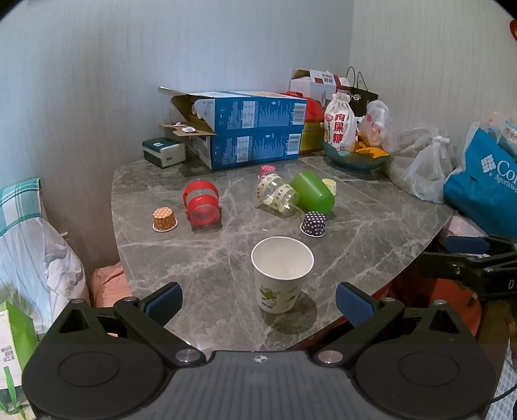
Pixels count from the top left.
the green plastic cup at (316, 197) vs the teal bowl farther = The teal bowl.
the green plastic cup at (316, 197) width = 7 centimetres.
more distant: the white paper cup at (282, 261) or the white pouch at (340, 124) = The white pouch.
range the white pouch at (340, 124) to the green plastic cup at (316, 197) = 35 centimetres.
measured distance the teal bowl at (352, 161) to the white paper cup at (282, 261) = 52 centimetres.
